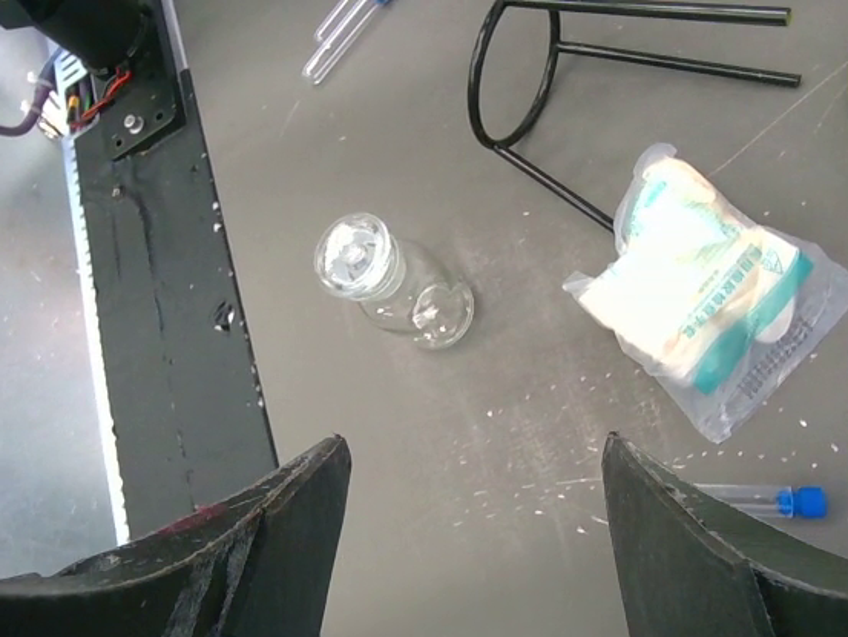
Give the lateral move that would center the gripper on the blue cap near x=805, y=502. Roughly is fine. 14cm to the right
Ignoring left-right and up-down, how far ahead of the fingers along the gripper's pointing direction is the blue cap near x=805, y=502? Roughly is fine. 4cm
